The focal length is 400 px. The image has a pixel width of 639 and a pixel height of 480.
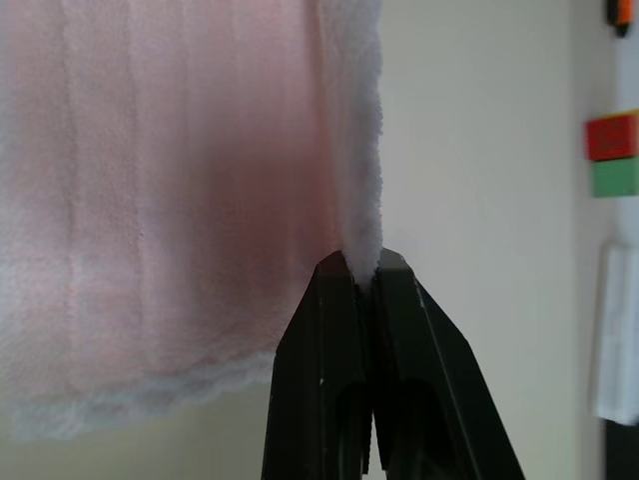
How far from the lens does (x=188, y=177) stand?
0.100 meters

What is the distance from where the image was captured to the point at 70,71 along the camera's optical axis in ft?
0.292

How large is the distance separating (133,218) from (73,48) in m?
0.042

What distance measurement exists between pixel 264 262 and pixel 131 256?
3.3 centimetres

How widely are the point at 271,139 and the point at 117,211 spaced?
46 millimetres

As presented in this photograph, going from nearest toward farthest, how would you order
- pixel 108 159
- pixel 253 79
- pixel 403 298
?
pixel 403 298, pixel 108 159, pixel 253 79

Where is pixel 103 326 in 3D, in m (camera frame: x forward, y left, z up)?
(0.083, 0.045, -0.019)

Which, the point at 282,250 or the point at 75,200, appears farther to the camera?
the point at 282,250

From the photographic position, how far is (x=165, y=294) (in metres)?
0.091

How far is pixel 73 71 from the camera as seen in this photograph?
0.089 m

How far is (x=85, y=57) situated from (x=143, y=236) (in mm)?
44

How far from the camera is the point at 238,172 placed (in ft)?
0.354

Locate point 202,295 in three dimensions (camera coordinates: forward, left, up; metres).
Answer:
(0.095, 0.027, -0.014)

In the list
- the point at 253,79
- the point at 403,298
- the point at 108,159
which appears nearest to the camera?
the point at 403,298

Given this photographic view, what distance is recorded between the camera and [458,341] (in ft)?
0.217

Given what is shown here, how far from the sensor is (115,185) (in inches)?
3.51

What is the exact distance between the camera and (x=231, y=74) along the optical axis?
112 millimetres

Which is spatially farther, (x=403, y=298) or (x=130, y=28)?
(x=130, y=28)

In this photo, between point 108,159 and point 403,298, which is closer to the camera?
point 403,298

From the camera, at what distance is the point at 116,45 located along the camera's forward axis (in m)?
0.094

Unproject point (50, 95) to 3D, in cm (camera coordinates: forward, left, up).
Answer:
(8.6, 5.9, 3.2)
